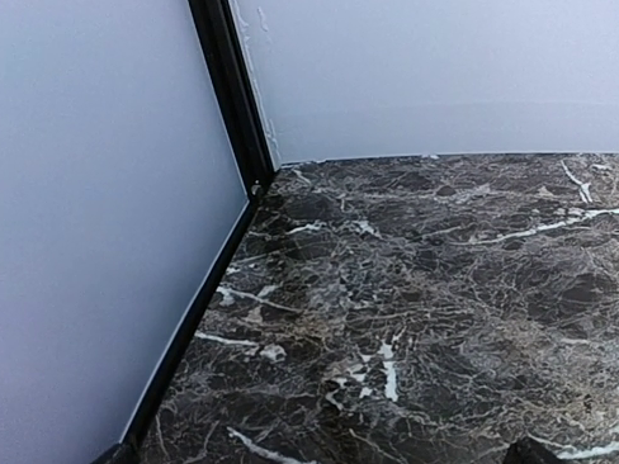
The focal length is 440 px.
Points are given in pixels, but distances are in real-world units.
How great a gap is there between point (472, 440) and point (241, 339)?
0.153m

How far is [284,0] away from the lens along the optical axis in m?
0.382

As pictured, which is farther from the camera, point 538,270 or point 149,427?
point 538,270

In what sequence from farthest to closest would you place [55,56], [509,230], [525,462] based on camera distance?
[509,230] → [55,56] → [525,462]

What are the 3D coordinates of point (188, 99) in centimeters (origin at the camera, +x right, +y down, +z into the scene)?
(-11.2, -12.3, 38.1)

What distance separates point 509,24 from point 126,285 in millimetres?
393

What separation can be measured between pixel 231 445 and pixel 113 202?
0.180m

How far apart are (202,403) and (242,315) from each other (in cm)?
7.1

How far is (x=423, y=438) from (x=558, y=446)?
0.068m

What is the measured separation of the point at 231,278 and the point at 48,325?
14.2 centimetres

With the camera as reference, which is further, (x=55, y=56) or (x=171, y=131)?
(x=171, y=131)

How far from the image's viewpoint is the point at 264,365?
0.249m

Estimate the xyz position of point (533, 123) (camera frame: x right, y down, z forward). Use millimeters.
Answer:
(227, -111, 393)

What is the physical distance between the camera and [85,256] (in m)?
0.255

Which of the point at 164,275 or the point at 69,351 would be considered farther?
the point at 164,275

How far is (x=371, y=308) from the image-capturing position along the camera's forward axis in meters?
0.269

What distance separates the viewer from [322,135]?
464 mm

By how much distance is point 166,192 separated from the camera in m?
0.347

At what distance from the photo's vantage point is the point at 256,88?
447 millimetres

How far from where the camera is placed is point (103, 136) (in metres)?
0.272

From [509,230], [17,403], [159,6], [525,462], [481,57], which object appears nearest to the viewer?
[525,462]

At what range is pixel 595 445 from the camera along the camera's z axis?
0.159 meters

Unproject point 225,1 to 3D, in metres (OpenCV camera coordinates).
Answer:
(-0.084, -0.228, 0.385)
